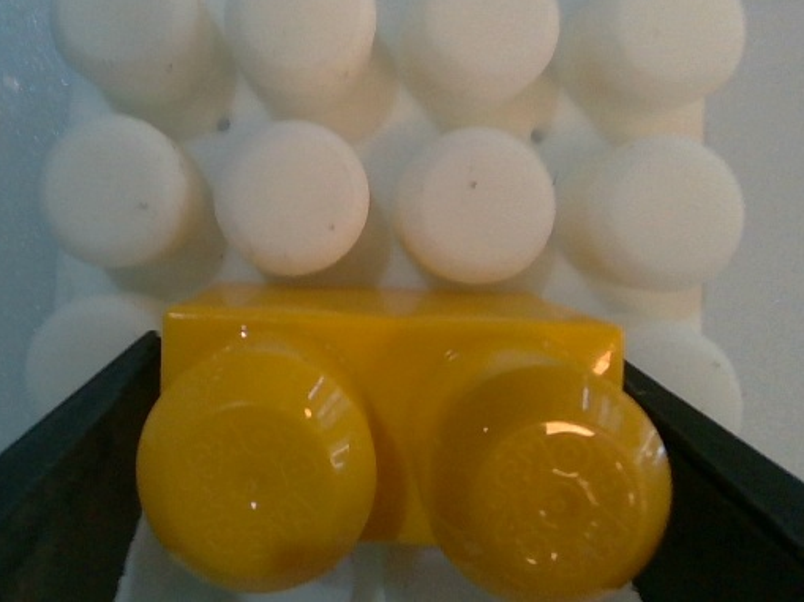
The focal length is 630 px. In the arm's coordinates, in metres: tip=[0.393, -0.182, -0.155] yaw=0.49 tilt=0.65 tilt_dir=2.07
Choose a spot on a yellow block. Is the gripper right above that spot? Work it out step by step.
Yellow block: at (398, 451)
Going straight down, the gripper lands at: (364, 364)
Error right in the image ≈ 0.003 m
Error up in the image ≈ -0.009 m
Image right, in the arm's axes = (cos(yaw), sin(yaw)) = (cos(0.49), sin(0.49)) = (0.882, 0.471)
Image up, in the arm's axes = (-sin(yaw), cos(yaw)) = (-0.471, 0.882)
Move = error right * image right + error up * image up = 0.003 * (0.882, 0.471) + (-0.009) * (-0.471, 0.882) = (0.007, -0.007) m
Target = tip + move = (0.393, -0.182) + (0.007, -0.007) = (0.400, -0.189) m
Length of the move = sqrt(0.007^2 + (-0.007)^2) = 0.010 m
Lined up (within 0.02 m)? 0.010 < 0.02, so yes
